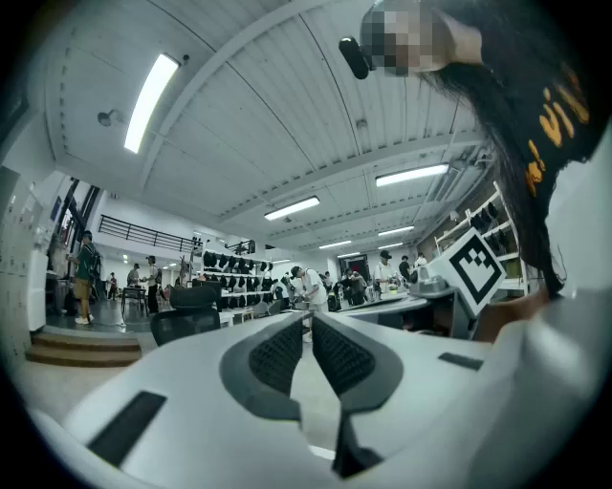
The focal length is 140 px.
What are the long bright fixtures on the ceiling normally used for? Lighting the room
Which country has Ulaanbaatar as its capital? Ulaanbaatar is the capital of Mongolia.
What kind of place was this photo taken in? It was taken in a large, busy indoor workspace with shelves and many people.
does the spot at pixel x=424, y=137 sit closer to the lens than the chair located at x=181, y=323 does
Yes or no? no
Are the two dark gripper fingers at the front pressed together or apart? The two fingers are apart, with a gap between them.
